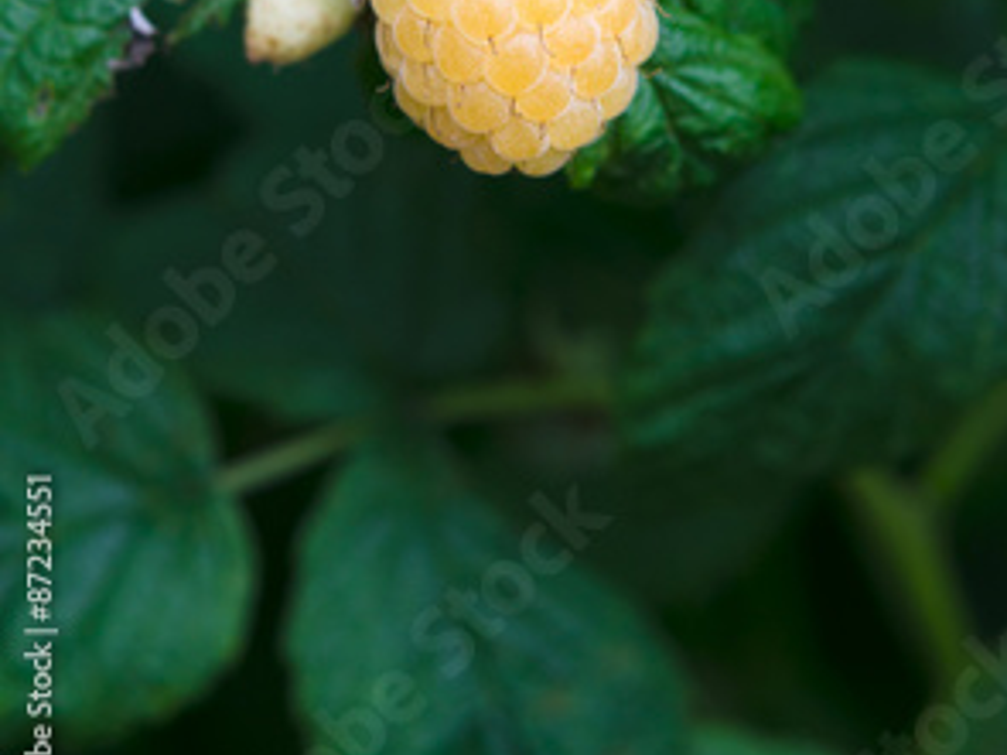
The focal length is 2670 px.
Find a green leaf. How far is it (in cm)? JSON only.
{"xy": [858, 278], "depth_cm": 22.6}
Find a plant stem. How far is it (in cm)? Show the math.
Location: (431, 408)
Edge pixels: (220, 473), (605, 380)
Size in the image = √((605 - 220)² + (473 - 380)²) = 396 px
Real size ≈ 3.9 cm
Depth = focal length · real size / size in the image = 2670 · 3.9 / 396 = 26.3 cm
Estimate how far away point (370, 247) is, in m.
0.267
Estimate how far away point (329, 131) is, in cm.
25.9
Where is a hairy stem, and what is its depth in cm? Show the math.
Location: (913, 572)
Edge pixels: (868, 473), (957, 674)
Size in the image = √((957 - 868)² + (674 - 473)²) = 220 px
Real size ≈ 2.2 cm
Depth = focal length · real size / size in the image = 2670 · 2.2 / 220 = 26.7 cm
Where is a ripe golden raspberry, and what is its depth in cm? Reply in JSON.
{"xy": [517, 22], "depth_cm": 18.0}
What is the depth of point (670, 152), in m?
0.193
